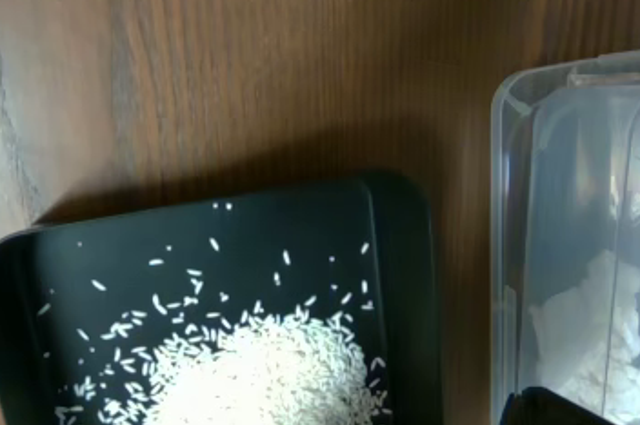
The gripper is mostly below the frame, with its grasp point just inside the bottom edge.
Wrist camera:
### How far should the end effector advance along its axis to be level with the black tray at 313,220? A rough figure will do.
18 cm

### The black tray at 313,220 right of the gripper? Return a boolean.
true

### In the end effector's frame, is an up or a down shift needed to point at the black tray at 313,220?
down

